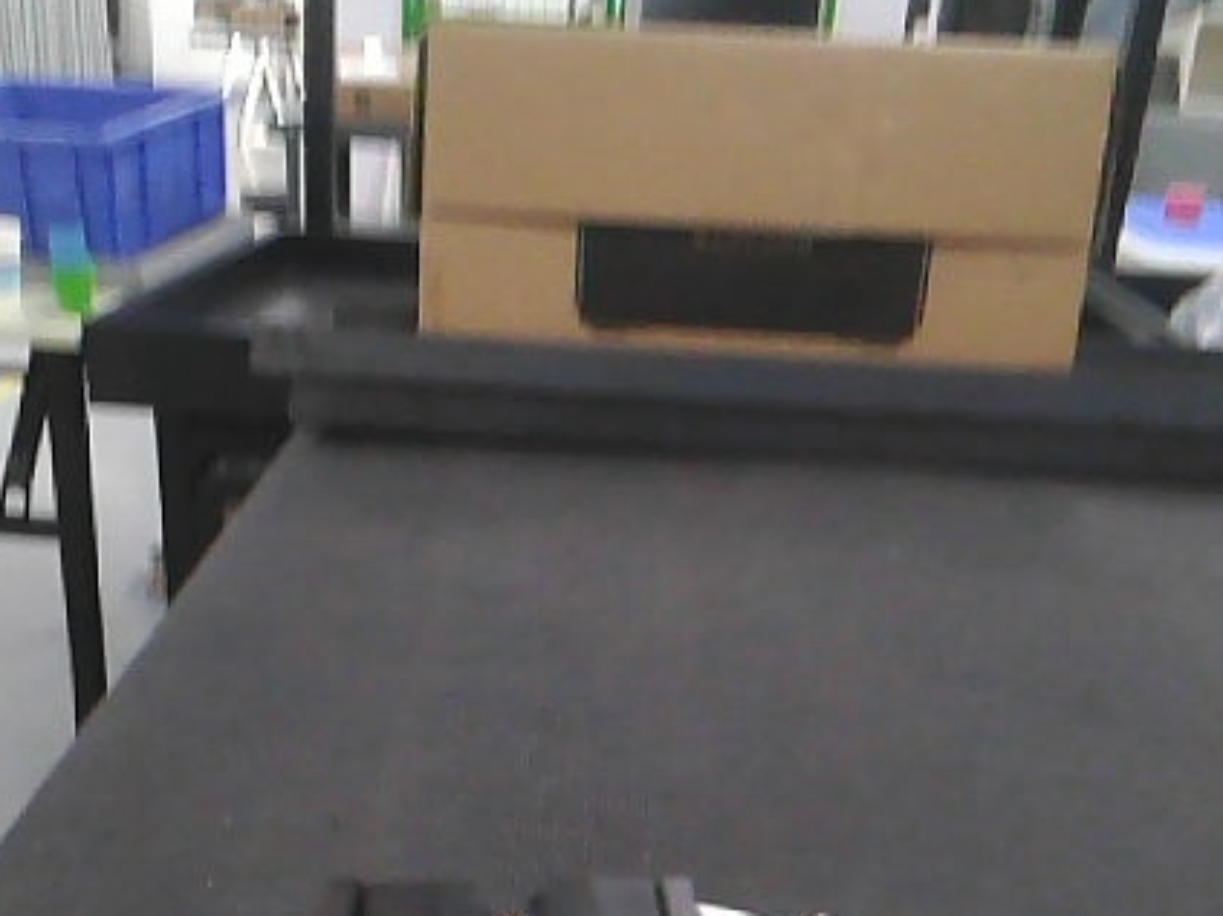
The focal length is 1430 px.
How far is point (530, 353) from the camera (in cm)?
103.0
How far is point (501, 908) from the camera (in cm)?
53.4
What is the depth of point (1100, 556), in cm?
88.9
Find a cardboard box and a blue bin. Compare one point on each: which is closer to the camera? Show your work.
Cardboard box: pixel (741, 192), depth ≈ 100.9 cm
Blue bin: pixel (125, 157), depth ≈ 174.9 cm
Compare the depths: 100.9 < 174.9
Closer to the camera: cardboard box
